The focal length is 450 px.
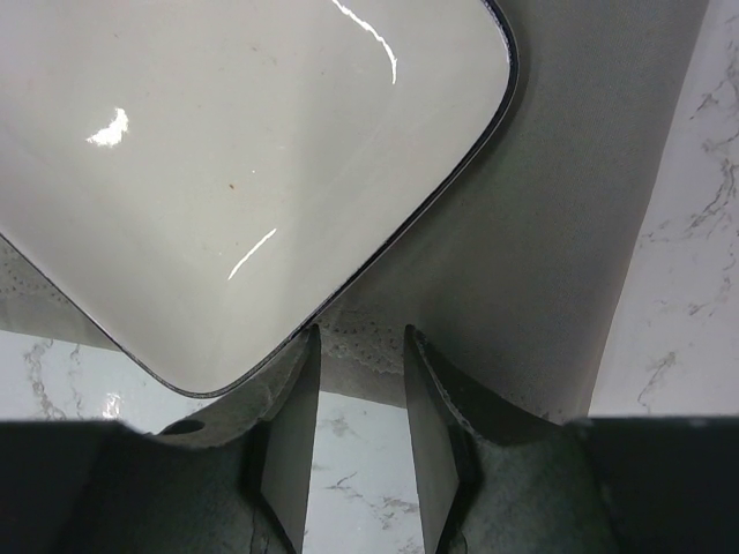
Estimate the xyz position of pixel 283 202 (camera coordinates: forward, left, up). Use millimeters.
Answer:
(159, 30, 27)

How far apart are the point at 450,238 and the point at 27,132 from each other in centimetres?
16.1

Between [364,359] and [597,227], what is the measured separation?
94mm

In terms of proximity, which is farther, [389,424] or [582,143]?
[389,424]

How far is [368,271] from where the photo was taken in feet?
0.54

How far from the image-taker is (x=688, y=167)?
138mm

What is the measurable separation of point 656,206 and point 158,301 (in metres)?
0.18

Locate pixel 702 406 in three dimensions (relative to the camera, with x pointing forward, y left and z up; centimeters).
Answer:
(15.6, -11.7, -4.5)

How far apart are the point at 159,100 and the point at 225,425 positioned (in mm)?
127

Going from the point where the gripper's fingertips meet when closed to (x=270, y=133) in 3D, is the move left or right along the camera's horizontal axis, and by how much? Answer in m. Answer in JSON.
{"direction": "left", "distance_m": 0.031}

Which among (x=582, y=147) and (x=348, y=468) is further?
(x=348, y=468)

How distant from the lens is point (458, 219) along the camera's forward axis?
0.15m

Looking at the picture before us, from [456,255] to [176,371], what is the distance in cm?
12.2

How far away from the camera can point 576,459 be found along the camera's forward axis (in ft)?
0.11

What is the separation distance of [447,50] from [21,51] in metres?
0.15

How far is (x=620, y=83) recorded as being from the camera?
0.14 m

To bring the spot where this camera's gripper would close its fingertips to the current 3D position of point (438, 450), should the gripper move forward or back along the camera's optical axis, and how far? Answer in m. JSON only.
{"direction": "back", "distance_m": 0.071}

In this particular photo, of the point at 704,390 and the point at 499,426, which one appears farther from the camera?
the point at 704,390

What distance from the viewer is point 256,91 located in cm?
14.9

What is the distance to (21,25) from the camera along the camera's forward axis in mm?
156

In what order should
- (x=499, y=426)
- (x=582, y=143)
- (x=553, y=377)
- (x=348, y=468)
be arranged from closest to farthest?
(x=499, y=426), (x=582, y=143), (x=553, y=377), (x=348, y=468)

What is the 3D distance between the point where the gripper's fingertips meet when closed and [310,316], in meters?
0.03

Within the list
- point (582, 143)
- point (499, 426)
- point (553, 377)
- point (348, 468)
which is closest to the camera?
point (499, 426)

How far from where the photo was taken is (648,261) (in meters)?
0.15

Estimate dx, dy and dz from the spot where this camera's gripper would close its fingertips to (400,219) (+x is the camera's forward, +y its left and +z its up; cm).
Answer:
(0.6, -1.3, 4.1)

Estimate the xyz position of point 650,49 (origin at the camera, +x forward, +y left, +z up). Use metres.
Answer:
(0.132, -0.084, 0.067)

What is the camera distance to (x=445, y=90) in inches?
5.55
